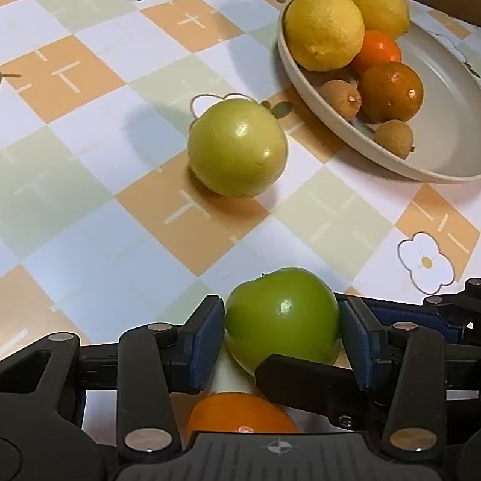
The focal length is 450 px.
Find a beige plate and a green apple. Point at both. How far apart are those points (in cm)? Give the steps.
Beige plate: pixel (453, 126), depth ≈ 35.0 cm
Green apple: pixel (235, 143), depth ≈ 19.8 cm
Difference in the image plane ≈ 16.7 cm
Depth difference = 35.0 - 19.8 = 15.2 cm
Total distance = sqrt(difference in the image plane^2 + depth difference^2) = sqrt(16.7^2 + 15.2^2) = 22.6 cm
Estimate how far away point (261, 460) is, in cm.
5.3
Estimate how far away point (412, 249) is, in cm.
26.1
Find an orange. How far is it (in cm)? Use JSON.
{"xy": [380, 47], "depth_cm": 30.6}
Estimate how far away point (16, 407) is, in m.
0.061
